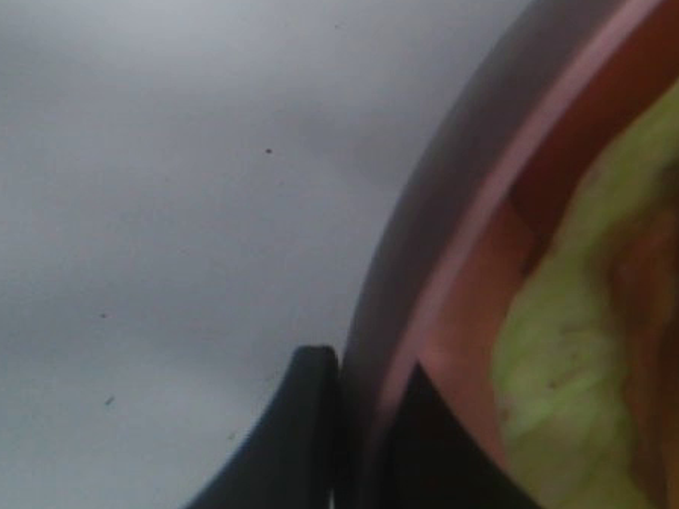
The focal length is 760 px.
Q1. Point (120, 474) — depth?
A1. 300 mm

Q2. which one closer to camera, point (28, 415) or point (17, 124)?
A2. Point (17, 124)

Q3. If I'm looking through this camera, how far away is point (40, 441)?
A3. 279 mm

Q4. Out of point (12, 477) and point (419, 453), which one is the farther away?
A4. Point (12, 477)

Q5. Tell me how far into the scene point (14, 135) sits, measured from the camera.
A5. 224 mm

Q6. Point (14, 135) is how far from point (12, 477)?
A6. 131 mm

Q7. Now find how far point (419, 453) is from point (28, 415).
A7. 223 mm

